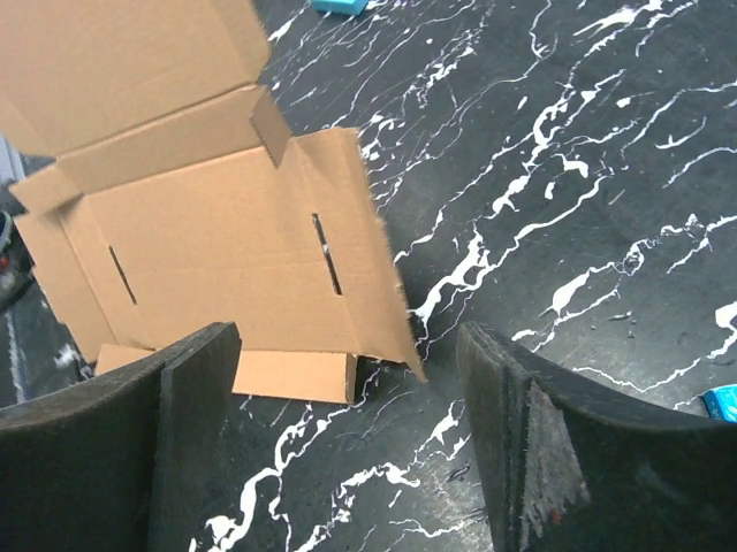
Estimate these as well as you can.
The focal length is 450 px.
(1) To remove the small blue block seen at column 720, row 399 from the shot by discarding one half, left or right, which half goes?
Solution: right
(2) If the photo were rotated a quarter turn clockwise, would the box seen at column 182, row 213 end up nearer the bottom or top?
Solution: top
